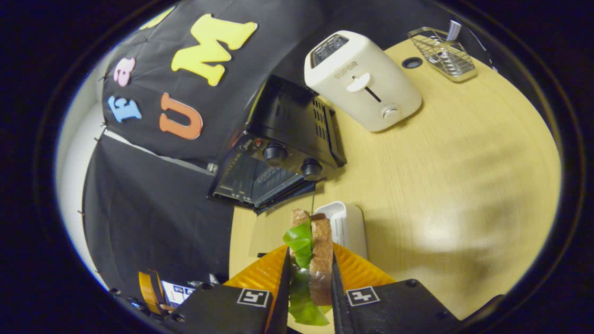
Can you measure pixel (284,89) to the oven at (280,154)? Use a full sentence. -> The estimated distance from the oven at (280,154) to pixel (284,89) is 187 mm.
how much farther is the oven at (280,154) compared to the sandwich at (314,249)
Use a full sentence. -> The distance from the camera to the oven at (280,154) minus the distance to the sandwich at (314,249) comes out to 136 mm.
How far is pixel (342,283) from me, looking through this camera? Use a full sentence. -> From where the picture was taken, pixel (342,283) is about 71 mm away.
